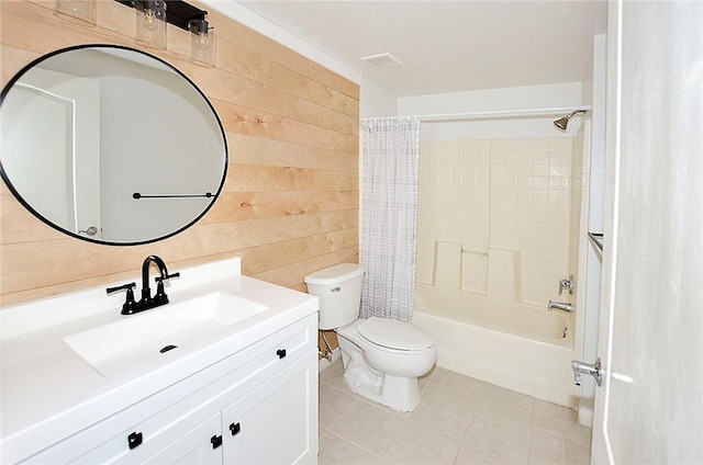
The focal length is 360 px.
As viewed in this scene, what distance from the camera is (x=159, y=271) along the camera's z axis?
143cm

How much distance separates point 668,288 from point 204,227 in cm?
163

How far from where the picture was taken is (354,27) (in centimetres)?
194

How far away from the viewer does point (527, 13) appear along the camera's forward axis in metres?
1.75

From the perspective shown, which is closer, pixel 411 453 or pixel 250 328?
pixel 250 328

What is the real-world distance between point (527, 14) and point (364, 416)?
2366 mm

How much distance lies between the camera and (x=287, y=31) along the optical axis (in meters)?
2.04

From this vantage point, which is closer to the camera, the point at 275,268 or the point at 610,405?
the point at 610,405

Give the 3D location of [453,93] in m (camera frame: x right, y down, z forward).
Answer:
(0.92, -1.26, 3.23)

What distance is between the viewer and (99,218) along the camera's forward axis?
4.33ft

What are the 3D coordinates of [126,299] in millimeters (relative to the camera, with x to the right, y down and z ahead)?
(-825, 248, 1304)

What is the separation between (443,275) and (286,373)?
7.47 feet

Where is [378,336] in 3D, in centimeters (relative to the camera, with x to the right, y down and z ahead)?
(17, 64, 219)

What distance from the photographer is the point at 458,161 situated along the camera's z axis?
3.24 metres

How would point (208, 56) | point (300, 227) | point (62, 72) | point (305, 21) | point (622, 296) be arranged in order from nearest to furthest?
point (622, 296)
point (62, 72)
point (208, 56)
point (305, 21)
point (300, 227)

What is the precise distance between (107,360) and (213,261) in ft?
2.00

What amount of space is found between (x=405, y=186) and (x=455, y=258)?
43.8 inches

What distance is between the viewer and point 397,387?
2.20 m

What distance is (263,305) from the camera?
1.42m

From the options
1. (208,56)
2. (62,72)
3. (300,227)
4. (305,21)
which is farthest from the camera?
(300,227)

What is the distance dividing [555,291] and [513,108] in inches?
62.0

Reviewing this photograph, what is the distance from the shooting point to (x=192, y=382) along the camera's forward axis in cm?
104

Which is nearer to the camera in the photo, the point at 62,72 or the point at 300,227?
the point at 62,72
